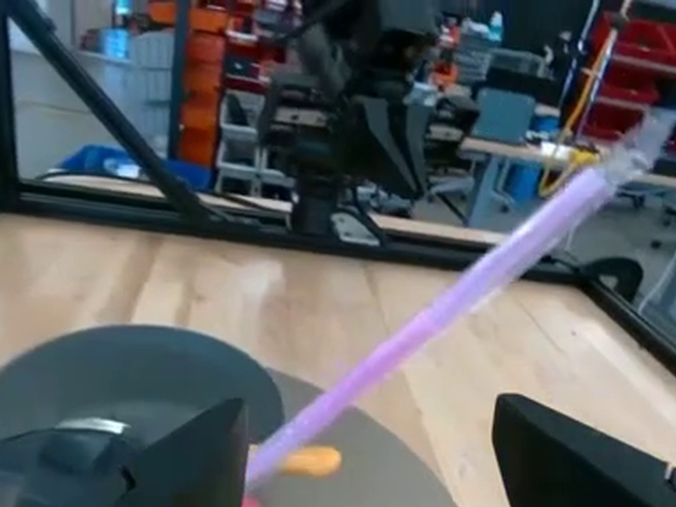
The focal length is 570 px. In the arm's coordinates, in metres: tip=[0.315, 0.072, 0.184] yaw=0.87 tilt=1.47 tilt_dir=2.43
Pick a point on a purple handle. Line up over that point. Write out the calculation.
Purple handle: pixel (437, 315)
Where the gripper would land: below the picture
Gap right in the picture ≈ 0.021 m
Gap up in the picture ≈ 0.043 m
Picture right, in the arm's axes = (cos(yaw), sin(yaw)) = (cos(0.87), sin(0.87)) = (0.645, 0.764)
Picture up, in the arm's axes = (-sin(yaw), cos(yaw)) = (-0.764, 0.645)
Move = gap right × picture right + gap up × picture up = 0.021 × (0.645, 0.764) + 0.043 × (-0.764, 0.645) = (-0.019, 0.044) m
Target = tip + move = (0.315, 0.072) + (-0.019, 0.044) = (0.296, 0.116) m
Distance to move = √((-0.019)² + 0.044²) = 0.048 m
Lined up before moving (within 0.02 m)? 0.048 ≥ 0.02, so no
